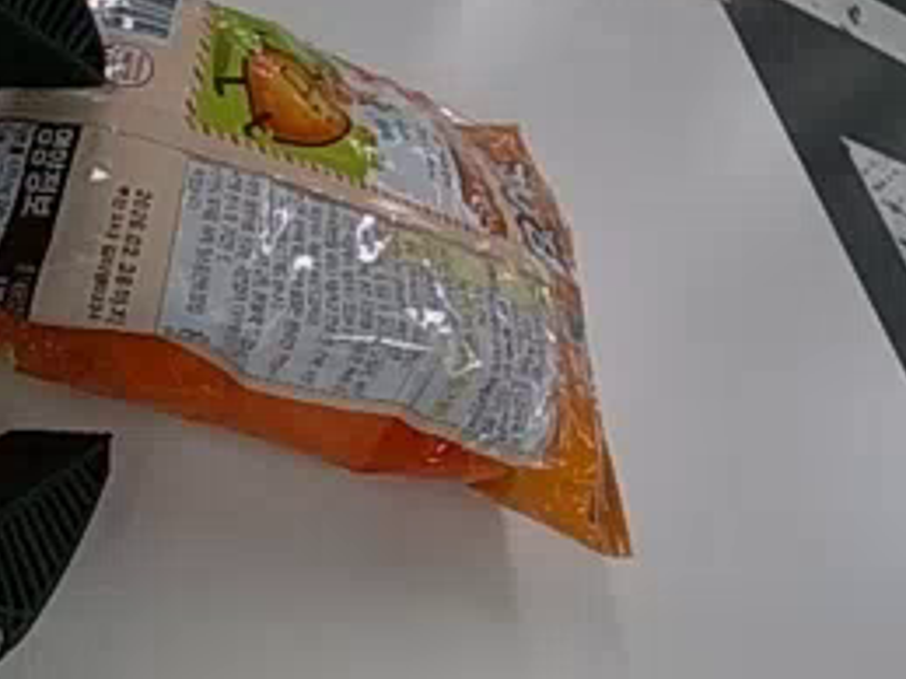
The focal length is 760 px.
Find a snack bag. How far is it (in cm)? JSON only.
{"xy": [232, 239], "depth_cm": 17.8}
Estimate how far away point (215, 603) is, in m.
0.194
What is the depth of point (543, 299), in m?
0.229
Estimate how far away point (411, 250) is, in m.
0.204
